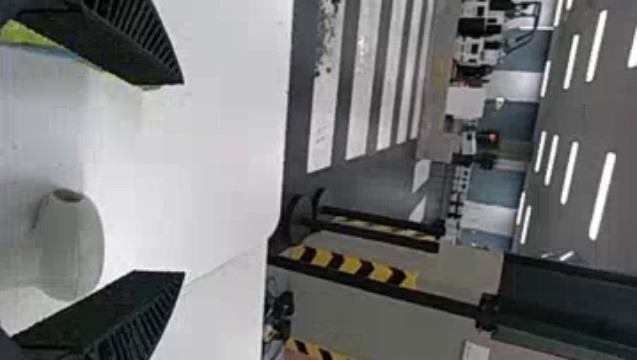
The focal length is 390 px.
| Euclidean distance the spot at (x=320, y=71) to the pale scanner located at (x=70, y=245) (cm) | 236 |
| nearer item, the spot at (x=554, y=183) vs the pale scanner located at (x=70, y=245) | pale scanner located at (x=70, y=245) |
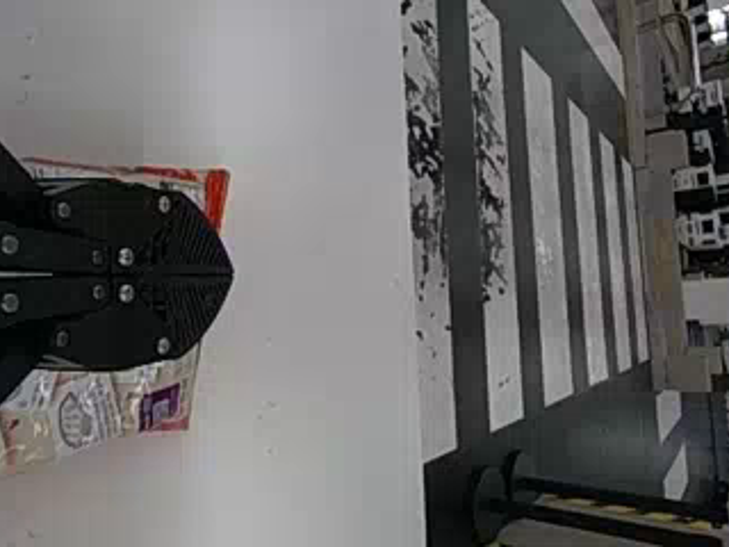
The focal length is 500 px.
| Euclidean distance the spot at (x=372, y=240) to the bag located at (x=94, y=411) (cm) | 32 |
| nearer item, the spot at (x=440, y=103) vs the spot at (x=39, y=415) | spot at (x=39, y=415) |
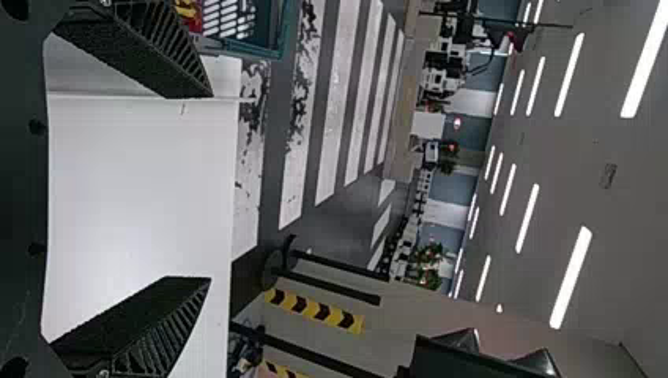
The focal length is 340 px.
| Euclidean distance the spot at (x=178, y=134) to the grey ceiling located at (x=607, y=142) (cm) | 439 |
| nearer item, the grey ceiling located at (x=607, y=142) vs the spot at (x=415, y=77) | grey ceiling located at (x=607, y=142) |
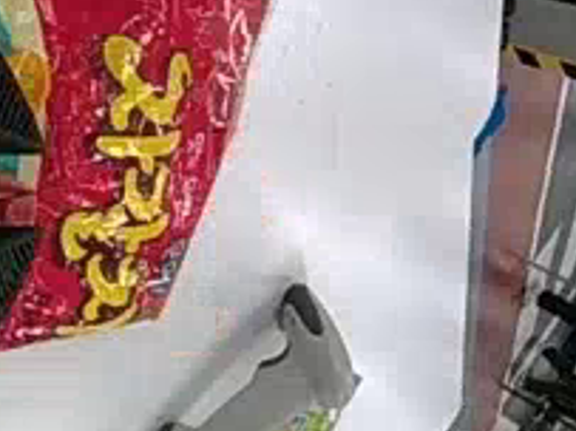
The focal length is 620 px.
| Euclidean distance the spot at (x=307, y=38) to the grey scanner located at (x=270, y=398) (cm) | 26 |
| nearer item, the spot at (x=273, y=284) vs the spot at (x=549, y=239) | spot at (x=273, y=284) |
